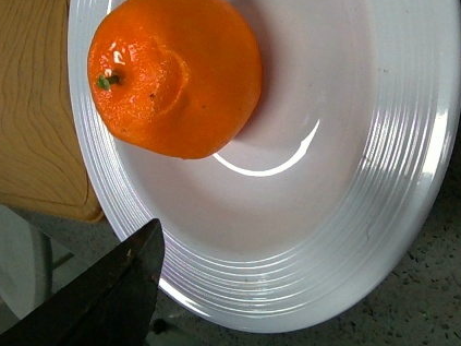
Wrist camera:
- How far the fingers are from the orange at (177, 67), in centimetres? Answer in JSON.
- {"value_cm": 9.1}
